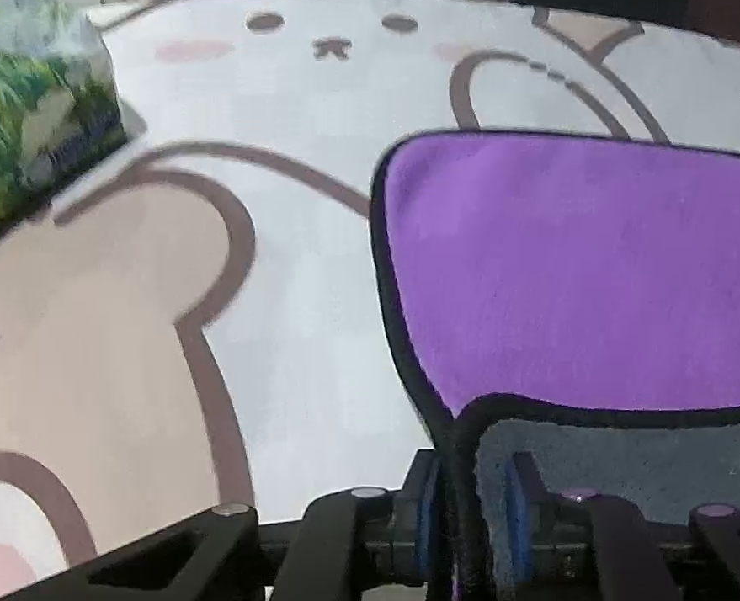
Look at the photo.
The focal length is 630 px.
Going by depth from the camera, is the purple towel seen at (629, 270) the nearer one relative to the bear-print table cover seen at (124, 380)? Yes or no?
no
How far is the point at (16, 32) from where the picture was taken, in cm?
22.5
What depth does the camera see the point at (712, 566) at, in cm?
7.2
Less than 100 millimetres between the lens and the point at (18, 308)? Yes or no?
no
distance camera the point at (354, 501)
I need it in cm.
10.1
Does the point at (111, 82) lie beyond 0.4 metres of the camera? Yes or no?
no
